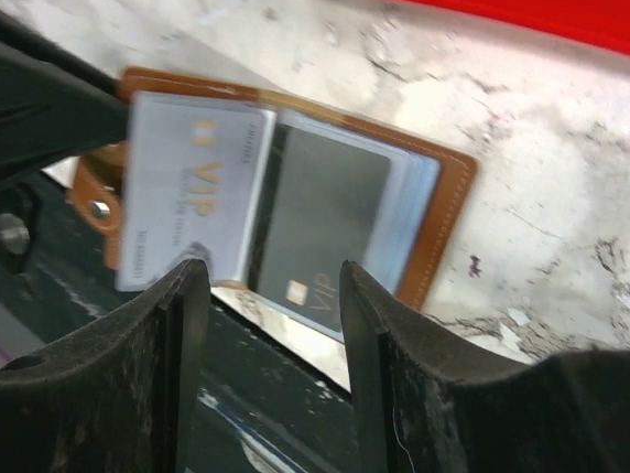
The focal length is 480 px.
Prompt: To place a caption next to the wallet outside the gap between the wallet and the gripper, should it sit to the left or right of the wallet?
Response: left

Prompt: Would sliding the pale credit card seen at [199, 137] rightward in the image start closing the horizontal gap to the wallet?
Response: no

Prompt: If this photo were rotated 90 degrees clockwise, would the dark grey credit card seen at [333, 174] be above or below the pale credit card seen at [199, 137]?
Response: below

